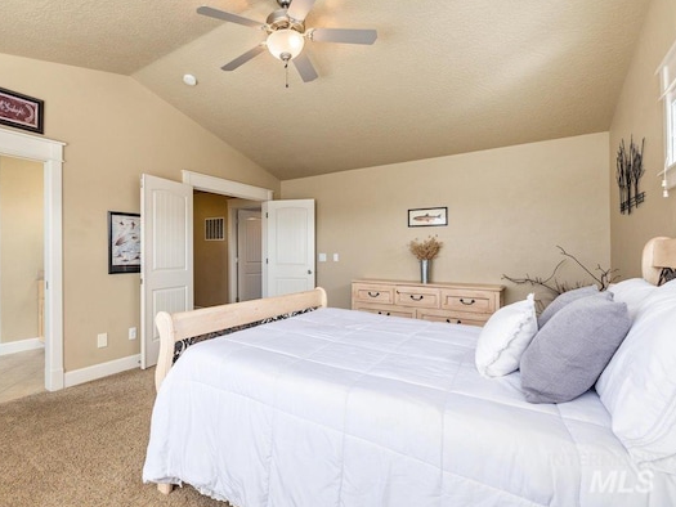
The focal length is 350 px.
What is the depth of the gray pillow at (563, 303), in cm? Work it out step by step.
Edges: (537, 321), (596, 285)
True span ≈ 32.6 cm
Span in the image = √((596 - 537)² + (321 - 285)²) = 69 px
Distance = focal length × true span / span in the image = 350 × 32.6 / 69 = 165.4 cm
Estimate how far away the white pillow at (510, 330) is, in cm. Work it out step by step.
Edges: (532, 293), (490, 377)
True span ≈ 35.7 cm
Span in the image = √((532 - 490)² + (377 - 293)²) = 94 px
Distance = focal length × true span / span in the image = 350 × 35.7 / 94 = 132.9 cm
